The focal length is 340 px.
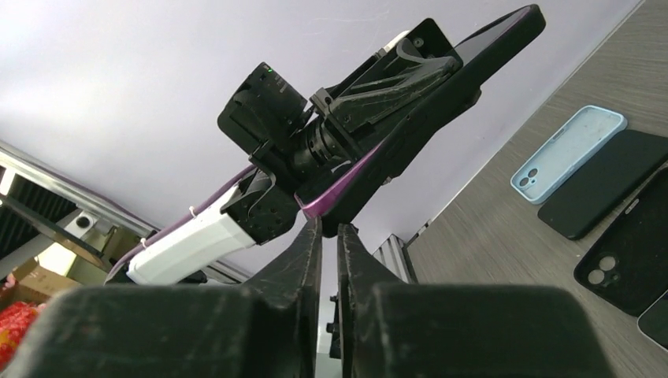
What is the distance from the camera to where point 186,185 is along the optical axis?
2.359 ft

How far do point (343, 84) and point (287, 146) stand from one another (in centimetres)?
8.3

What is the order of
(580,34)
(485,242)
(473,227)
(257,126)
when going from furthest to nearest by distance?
(580,34)
(473,227)
(485,242)
(257,126)

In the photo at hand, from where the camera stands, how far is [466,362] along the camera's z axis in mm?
29

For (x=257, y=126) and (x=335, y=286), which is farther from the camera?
(x=335, y=286)

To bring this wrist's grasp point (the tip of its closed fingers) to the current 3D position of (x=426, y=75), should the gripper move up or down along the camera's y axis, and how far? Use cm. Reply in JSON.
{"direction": "up", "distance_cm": 7.2}

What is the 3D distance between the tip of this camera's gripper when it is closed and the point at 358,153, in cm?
8.0

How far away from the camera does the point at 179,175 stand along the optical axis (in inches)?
27.88

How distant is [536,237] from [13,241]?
465.5cm

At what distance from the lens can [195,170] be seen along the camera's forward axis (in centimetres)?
70.4

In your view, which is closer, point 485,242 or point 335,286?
point 485,242

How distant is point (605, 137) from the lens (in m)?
0.424

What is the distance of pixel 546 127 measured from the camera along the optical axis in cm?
54.3

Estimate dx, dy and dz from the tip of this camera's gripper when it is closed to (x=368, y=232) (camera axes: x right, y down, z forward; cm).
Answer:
(7.7, 8.1, 63.6)

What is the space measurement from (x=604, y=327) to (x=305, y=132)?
0.339 meters

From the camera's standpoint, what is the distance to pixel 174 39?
59.8 cm

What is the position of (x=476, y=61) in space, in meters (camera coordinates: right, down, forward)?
(0.063, -0.058, 0.152)

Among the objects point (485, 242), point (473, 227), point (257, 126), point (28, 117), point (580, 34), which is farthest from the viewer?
point (28, 117)

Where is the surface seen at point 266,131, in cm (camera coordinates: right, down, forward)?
(-5.8, -4.9, 28.4)

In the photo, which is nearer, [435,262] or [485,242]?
[485,242]

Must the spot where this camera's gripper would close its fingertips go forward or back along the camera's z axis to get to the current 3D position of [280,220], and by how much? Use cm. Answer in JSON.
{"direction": "forward", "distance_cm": 18.5}

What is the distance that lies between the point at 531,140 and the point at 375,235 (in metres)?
0.376

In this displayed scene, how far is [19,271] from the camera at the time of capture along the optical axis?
338.3cm

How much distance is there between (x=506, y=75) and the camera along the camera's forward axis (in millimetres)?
638

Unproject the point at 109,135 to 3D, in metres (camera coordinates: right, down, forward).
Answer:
(-0.450, -0.108, 0.670)

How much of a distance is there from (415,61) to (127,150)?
0.674m

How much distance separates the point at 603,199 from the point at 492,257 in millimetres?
158
